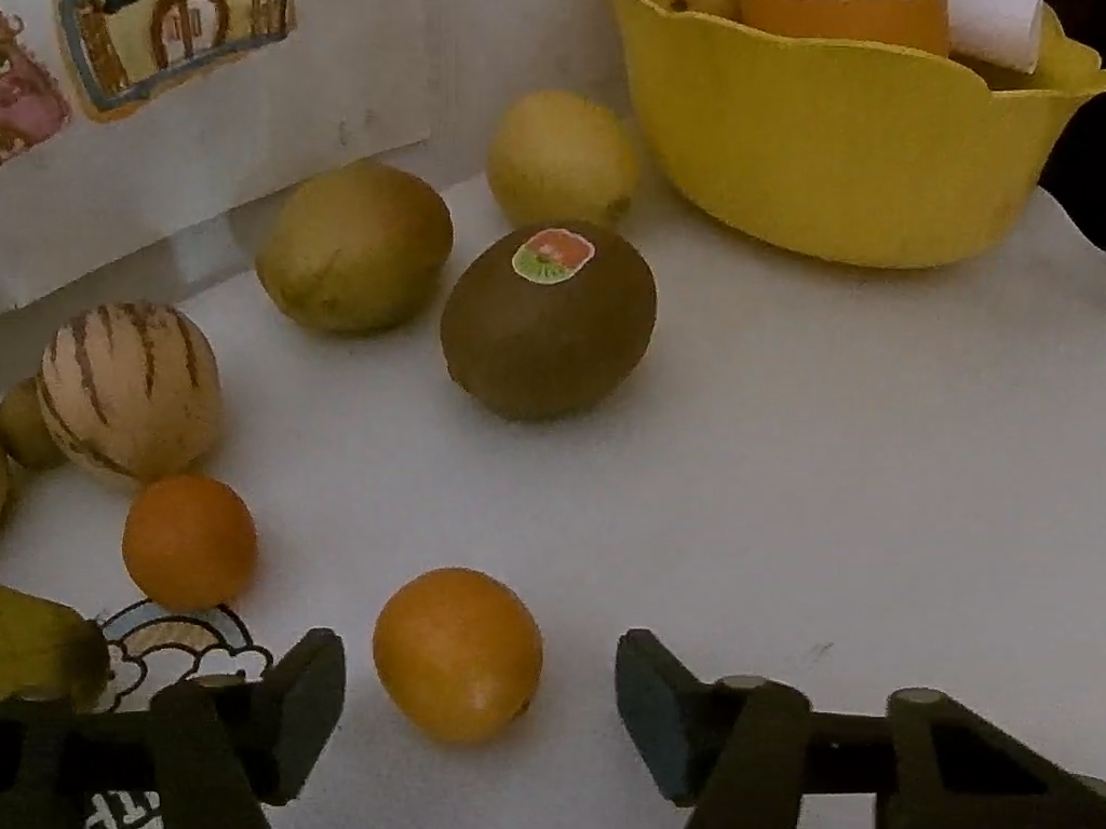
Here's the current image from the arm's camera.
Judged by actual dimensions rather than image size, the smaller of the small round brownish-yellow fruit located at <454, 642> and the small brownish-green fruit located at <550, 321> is the small round brownish-yellow fruit.
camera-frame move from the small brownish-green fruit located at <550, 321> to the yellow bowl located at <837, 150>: 9.5 centimeters right, 6.2 centimeters up and 2.1 centimeters forward
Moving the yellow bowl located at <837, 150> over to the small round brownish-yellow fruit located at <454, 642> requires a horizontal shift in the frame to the left.
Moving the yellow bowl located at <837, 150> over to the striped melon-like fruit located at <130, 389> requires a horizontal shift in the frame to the left.
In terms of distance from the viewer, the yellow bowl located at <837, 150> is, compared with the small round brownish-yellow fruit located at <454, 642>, farther.
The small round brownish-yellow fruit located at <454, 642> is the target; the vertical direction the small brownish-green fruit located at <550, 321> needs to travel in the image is down.
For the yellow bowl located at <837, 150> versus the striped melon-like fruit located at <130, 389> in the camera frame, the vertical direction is up.
